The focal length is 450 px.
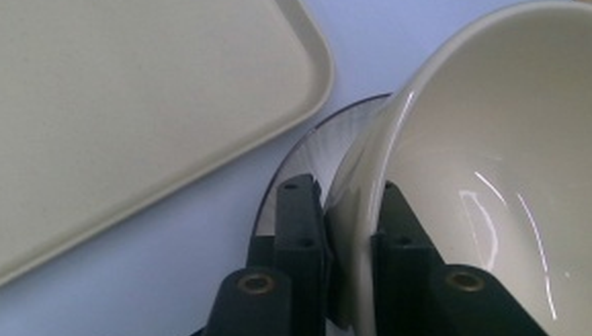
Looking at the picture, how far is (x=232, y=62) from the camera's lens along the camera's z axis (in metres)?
0.231

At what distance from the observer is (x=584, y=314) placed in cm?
15.4

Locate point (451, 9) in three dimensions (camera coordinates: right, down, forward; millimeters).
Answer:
(99, -101, 286)

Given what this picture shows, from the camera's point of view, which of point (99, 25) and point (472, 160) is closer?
point (472, 160)

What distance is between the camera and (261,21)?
241mm

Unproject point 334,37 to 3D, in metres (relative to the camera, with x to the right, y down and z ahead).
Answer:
(0.022, -0.074, 0.256)

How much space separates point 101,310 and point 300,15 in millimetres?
173

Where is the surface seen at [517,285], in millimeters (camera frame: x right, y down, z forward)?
(85, 45, 169)

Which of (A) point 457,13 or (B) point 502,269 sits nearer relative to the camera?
(B) point 502,269

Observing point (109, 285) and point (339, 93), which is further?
point (339, 93)

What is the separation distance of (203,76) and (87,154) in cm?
6.7

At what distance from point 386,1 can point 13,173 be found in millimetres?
220

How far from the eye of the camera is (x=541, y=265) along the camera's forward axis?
0.163m

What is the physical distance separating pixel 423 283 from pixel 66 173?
17.5 cm

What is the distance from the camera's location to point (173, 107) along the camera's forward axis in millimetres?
217

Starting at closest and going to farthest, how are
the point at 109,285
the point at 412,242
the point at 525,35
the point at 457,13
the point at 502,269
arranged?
the point at 412,242 → the point at 525,35 → the point at 502,269 → the point at 109,285 → the point at 457,13

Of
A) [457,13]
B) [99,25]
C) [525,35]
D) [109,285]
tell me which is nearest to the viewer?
[525,35]

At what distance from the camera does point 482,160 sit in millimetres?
156

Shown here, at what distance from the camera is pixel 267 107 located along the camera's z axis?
23.0 cm

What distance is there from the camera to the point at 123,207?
0.198m

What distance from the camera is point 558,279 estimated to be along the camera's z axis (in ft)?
0.525

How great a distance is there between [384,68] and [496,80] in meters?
0.138

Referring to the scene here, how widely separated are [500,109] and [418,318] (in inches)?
3.57
